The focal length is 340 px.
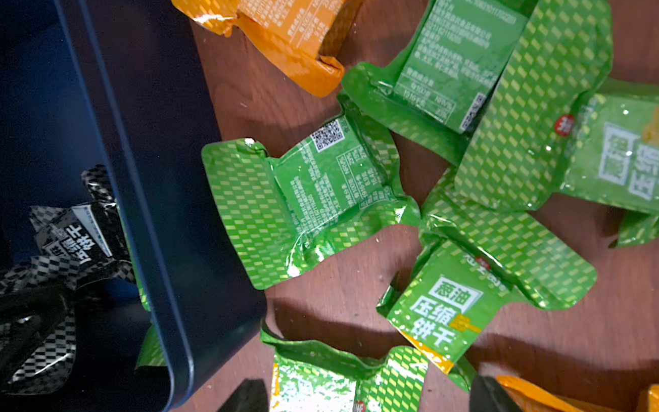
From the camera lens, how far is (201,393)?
0.701ft

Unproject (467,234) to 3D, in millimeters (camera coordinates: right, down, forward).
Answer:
(53, 10, 125)

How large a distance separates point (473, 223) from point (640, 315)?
7.4 centimetres

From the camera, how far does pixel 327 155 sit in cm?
14.0

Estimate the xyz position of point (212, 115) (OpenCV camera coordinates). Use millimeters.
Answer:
(-56, -41, 176)

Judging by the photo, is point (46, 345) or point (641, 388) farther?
point (46, 345)

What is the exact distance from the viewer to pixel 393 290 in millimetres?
141

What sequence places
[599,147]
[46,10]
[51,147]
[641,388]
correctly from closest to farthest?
[599,147] → [641,388] → [46,10] → [51,147]

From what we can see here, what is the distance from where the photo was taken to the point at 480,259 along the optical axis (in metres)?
0.125

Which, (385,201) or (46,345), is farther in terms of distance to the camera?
(46,345)

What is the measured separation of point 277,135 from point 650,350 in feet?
0.584

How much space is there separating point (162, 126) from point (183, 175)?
0.064 feet

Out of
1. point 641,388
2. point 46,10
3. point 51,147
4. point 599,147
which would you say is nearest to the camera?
point 599,147

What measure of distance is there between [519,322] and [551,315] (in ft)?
0.042

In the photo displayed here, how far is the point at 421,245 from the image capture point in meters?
0.146

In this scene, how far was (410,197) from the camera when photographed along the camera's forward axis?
134 millimetres

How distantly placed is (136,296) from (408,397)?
164 millimetres

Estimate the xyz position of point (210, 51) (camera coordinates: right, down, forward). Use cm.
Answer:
(-5.6, -6.9, 17.4)

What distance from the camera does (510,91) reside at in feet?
0.351

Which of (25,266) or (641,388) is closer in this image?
(641,388)

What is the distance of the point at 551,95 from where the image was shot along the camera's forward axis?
10.2 centimetres

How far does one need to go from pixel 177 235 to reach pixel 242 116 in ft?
0.201

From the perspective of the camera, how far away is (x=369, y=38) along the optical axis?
14.2 cm
